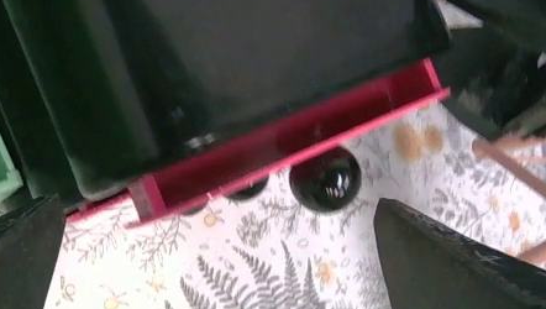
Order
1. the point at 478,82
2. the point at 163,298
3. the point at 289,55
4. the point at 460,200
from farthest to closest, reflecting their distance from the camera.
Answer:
the point at 460,200 → the point at 163,298 → the point at 478,82 → the point at 289,55

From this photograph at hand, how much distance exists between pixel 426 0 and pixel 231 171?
135 mm

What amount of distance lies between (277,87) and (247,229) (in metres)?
0.21

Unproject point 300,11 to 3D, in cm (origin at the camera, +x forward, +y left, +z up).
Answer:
(19.8, -1.0, 5.3)

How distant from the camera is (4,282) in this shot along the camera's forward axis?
106mm

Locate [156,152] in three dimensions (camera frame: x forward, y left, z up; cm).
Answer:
(15.7, 3.5, 0.1)

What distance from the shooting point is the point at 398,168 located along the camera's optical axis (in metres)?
0.50

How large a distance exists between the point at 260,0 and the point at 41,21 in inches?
2.92

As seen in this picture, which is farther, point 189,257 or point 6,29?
point 189,257

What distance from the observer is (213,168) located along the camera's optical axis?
0.18m

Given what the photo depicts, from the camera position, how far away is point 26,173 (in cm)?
21.5

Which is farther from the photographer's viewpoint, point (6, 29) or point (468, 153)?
point (468, 153)

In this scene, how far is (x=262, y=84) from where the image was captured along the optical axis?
17.9 cm

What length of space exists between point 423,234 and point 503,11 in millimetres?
158

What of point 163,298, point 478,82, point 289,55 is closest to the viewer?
point 289,55

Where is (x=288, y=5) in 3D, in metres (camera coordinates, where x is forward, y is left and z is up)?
(0.195, -0.005, 0.054)

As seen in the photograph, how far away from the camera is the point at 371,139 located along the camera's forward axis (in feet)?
1.59

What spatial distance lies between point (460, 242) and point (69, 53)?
0.12 meters

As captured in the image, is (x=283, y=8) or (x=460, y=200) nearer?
(x=283, y=8)

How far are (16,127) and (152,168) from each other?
0.291 ft

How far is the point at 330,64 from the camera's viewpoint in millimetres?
203

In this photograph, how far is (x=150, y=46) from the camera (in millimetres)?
158

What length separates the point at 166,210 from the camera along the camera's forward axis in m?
0.16
